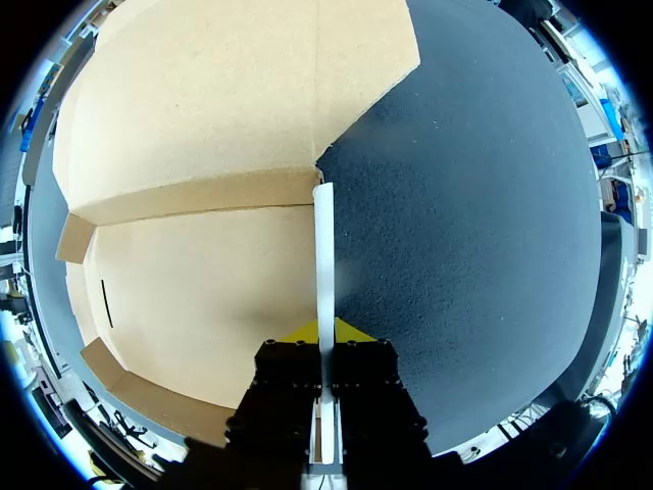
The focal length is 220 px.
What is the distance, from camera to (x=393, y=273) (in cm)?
10.7

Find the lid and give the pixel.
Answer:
[235, 92]

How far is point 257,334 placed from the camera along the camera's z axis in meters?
0.105

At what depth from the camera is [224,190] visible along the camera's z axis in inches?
3.71

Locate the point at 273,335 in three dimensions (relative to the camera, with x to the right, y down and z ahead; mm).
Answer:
(-29, 48, 105)

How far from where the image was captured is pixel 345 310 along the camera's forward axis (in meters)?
0.108

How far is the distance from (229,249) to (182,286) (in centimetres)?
4.0

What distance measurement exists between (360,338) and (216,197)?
94 millimetres

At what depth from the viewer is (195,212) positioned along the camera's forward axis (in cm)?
10.0

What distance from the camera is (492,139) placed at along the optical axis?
10.4 cm

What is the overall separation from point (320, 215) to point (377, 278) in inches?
2.11

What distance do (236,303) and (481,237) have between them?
0.479ft

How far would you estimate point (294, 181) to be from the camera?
96 millimetres

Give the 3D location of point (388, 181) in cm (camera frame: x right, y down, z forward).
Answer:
(3.1, -3.3, 10.5)

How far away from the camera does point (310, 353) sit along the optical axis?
7.2 centimetres
